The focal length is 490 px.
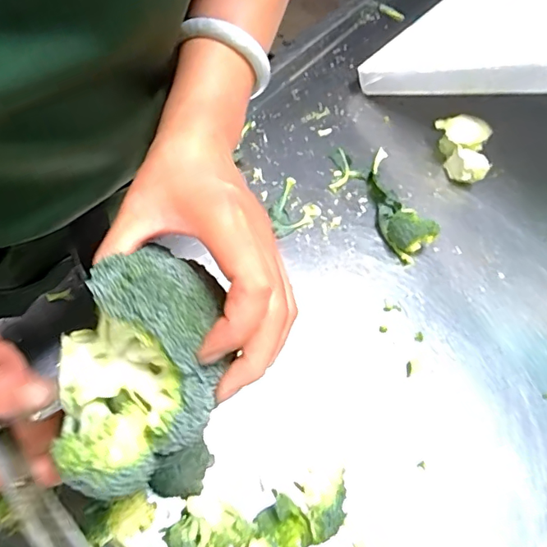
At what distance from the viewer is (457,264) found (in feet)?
1.889

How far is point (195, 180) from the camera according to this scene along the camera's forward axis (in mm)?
252

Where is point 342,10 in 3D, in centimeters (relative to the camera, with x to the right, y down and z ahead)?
(11.1, -43.3, 77.7)

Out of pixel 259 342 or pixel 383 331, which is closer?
pixel 259 342

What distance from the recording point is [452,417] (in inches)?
18.93

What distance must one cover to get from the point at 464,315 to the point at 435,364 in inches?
2.80

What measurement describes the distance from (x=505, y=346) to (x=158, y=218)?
41.8cm

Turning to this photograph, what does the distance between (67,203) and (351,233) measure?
36.8 centimetres

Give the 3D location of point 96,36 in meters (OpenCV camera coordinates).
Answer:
(-0.069, -0.093, 0.177)

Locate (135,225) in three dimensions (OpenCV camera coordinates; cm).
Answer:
(-7.3, -2.6, 25.0)

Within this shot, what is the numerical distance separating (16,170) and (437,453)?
41.5 cm

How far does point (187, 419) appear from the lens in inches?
9.08

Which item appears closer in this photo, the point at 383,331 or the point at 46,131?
the point at 46,131

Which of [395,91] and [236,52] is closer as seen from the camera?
[236,52]

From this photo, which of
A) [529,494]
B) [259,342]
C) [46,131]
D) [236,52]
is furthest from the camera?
[529,494]

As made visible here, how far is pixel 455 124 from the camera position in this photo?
622mm

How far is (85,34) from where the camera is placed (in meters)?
0.173

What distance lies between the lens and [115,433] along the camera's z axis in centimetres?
23.2

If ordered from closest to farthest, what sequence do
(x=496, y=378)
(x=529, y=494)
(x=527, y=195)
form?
(x=529, y=494)
(x=496, y=378)
(x=527, y=195)

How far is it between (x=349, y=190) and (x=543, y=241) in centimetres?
23.5

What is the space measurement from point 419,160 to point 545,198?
0.163m

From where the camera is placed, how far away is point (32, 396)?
228 mm

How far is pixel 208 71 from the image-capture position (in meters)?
0.290
